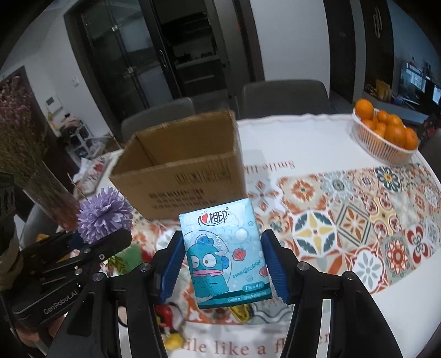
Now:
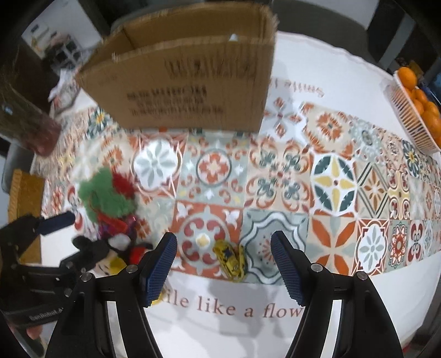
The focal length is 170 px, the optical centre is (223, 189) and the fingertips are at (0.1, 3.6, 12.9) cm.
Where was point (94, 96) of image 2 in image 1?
[123, 193]
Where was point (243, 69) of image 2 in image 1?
[222, 174]
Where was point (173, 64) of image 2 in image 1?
[179, 176]
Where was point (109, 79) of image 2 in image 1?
[135, 183]
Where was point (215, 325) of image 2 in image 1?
out of view
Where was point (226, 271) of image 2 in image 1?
[236, 316]
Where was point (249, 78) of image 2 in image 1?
[227, 179]
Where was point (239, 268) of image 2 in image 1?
[244, 310]
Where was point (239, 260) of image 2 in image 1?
[244, 305]
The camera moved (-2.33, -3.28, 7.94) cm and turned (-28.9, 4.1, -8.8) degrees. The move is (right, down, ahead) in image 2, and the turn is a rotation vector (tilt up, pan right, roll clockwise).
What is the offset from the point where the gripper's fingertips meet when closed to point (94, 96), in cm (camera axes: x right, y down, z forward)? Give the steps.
Match in image 1: (123, 193)
Lens distortion: too large to triangulate
Estimated depth ≈ 15.0 cm
Right of the camera ≈ -17.0 cm
Down from the camera ≈ -12.3 cm
From the fingertips = (right, down, depth) - fingertips = (-17.0, -12.3, 15.0) - (0.1, 3.6, 12.9) = (-17.1, -15.9, 2.1) cm
Is that point where the fingertips would close? no
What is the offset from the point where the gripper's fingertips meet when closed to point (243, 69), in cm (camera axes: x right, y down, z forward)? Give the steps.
Match in image 1: (222, 174)
Lens distortion: too large to triangulate
Estimated depth ≈ 11.8 cm
Right of the camera ≈ 1.7 cm
Down from the camera ≈ -10.3 cm
From the fingertips = (right, down, depth) - fingertips = (1.7, -10.3, 11.8) - (0.1, 3.6, 12.9) = (1.6, -13.9, -1.1) cm
Is that point where the fingertips would close? no
